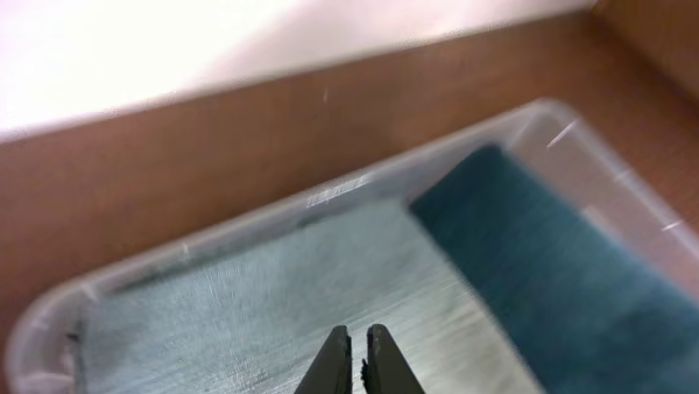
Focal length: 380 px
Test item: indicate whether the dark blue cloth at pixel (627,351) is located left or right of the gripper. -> right
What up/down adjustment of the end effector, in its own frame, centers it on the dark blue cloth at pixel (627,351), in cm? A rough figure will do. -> The gripper should go 11 centimetres down.
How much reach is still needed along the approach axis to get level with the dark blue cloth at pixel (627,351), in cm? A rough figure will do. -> Around 10 centimetres forward.
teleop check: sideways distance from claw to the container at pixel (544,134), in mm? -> It comes to 161 millimetres to the right.
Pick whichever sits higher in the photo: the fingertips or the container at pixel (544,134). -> The container at pixel (544,134) is higher in the photo.
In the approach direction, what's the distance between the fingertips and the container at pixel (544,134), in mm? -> Approx. 260 millimetres.
